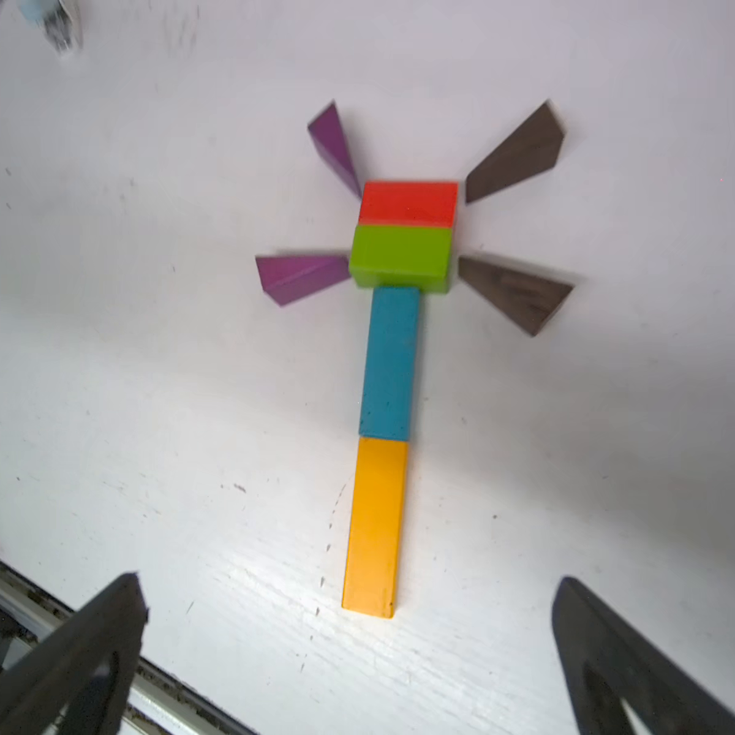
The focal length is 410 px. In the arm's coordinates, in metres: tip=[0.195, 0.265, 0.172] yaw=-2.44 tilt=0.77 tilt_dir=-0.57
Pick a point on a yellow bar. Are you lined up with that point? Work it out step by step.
Yellow bar: pixel (377, 506)
Where the gripper would land, going straight down: (413, 530)
Error right in the picture ~ -0.019 m
Error up in the picture ~ 0.013 m
Picture right, in the arm's axes = (cos(yaw), sin(yaw)) = (cos(-2.44), sin(-2.44)) = (-0.764, -0.645)
Picture up, in the arm's axes = (-sin(yaw), cos(yaw)) = (0.645, -0.764)
Move = error right * picture right + error up * picture up = -0.019 * (-0.764, -0.645) + 0.013 * (0.645, -0.764) = (0.023, 0.002) m
Goal = tip + move = (0.195, 0.265) + (0.023, 0.002) = (0.218, 0.267) m
Distance to move = sqrt(0.023**2 + 0.002**2) = 0.023 m
Lined up (within 0.02 m)? 0.023 >= 0.02, so no
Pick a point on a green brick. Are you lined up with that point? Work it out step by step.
Green brick: pixel (397, 256)
Where the gripper would land, going straight down: (413, 530)
Error right in the picture ~ 0.000 m
Error up in the picture ~ 0.150 m
Picture right, in the arm's axes = (cos(yaw), sin(yaw)) = (cos(-2.44), sin(-2.44)) = (-0.764, -0.645)
Picture up, in the arm's axes = (-sin(yaw), cos(yaw)) = (0.645, -0.764)
Move = error right * picture right + error up * picture up = 0.000 * (-0.764, -0.645) + 0.150 * (0.645, -0.764) = (0.097, -0.115) m
Goal = tip + move = (0.195, 0.265) + (0.097, -0.115) = (0.292, 0.150) m
Distance to move = sqrt(0.097**2 + (-0.115)**2) = 0.150 m
Lined up (within 0.02 m)? 0.150 >= 0.02, so no
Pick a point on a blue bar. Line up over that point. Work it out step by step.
Blue bar: pixel (385, 414)
Where the gripper would land, going straight down: (413, 530)
Error right in the picture ~ -0.012 m
Error up in the picture ~ 0.063 m
Picture right, in the arm's axes = (cos(yaw), sin(yaw)) = (cos(-2.44), sin(-2.44)) = (-0.764, -0.645)
Picture up, in the arm's axes = (-sin(yaw), cos(yaw)) = (0.645, -0.764)
Move = error right * picture right + error up * picture up = -0.012 * (-0.764, -0.645) + 0.063 * (0.645, -0.764) = (0.050, -0.040) m
Goal = tip + move = (0.195, 0.265) + (0.050, -0.040) = (0.245, 0.225) m
Distance to move = sqrt(0.050**2 + (-0.040)**2) = 0.064 m
Lined up before moving (within 0.02 m)? 0.064 >= 0.02, so no
